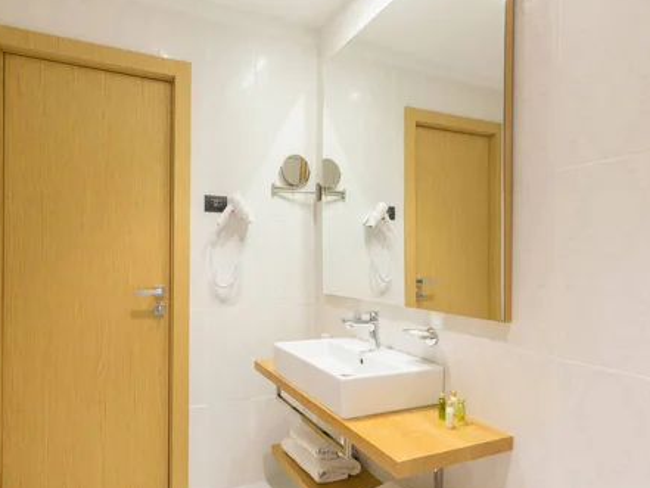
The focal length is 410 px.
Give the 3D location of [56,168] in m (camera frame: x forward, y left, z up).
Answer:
(1.69, 1.18, 0.33)

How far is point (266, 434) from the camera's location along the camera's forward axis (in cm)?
208

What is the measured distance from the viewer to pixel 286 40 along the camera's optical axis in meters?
2.17

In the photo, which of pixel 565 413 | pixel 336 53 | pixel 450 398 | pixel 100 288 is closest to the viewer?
pixel 565 413

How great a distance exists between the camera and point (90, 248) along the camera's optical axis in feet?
5.69

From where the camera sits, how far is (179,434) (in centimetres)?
185

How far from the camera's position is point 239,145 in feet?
6.65

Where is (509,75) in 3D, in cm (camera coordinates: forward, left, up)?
(126, -52, 48)

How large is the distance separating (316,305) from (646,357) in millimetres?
1472

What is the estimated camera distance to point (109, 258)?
1.77m

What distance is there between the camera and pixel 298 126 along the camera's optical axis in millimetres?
2186

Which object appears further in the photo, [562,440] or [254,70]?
[254,70]

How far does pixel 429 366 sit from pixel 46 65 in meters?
1.99

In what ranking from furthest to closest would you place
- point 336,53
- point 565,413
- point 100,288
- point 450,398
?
point 336,53, point 100,288, point 450,398, point 565,413

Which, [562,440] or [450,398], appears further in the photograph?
[450,398]

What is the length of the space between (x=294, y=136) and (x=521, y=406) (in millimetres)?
1582

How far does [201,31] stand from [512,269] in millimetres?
1726

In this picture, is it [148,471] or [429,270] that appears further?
[148,471]

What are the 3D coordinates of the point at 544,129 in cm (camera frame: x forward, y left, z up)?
(118, -58, 30)

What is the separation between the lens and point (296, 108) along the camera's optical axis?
2189mm

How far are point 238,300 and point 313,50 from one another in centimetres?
139

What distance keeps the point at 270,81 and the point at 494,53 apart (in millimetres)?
1159

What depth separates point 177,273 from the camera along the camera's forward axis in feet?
6.09
